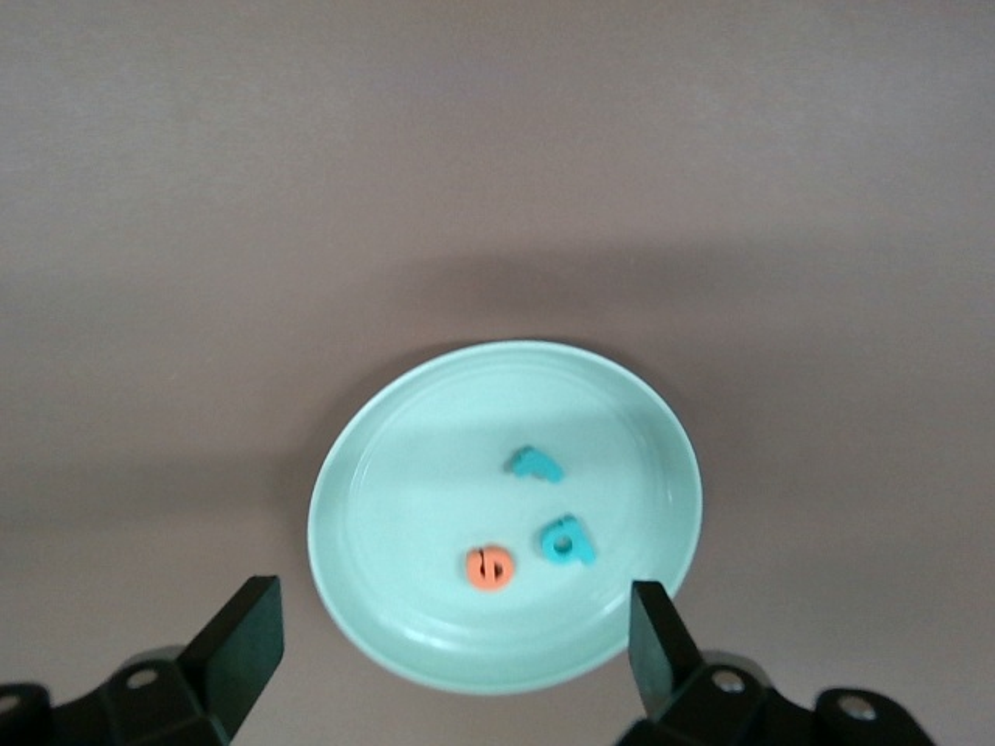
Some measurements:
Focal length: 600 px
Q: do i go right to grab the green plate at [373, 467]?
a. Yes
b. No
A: b
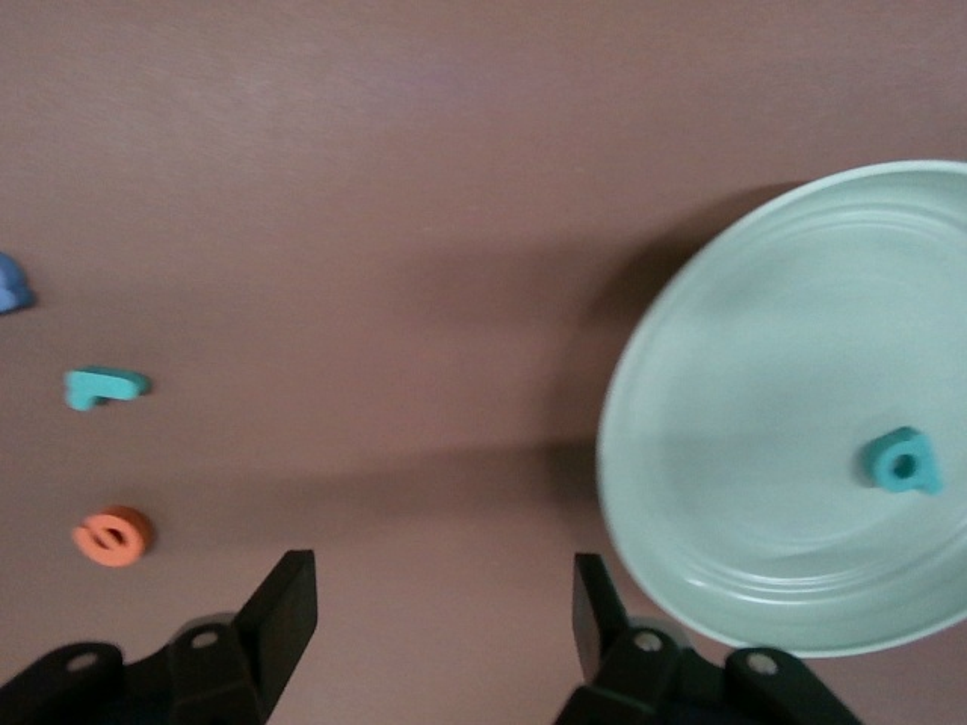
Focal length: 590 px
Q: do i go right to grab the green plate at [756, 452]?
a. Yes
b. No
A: a
